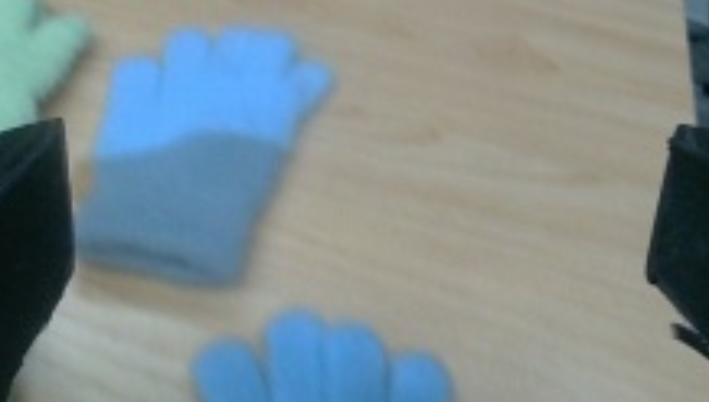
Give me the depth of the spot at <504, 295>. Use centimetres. 25 centimetres
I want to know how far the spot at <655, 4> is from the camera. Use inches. 15 inches
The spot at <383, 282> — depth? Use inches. 10 inches
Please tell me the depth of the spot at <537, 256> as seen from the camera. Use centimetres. 27 centimetres
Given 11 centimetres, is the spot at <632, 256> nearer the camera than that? no
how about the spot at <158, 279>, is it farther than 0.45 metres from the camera no
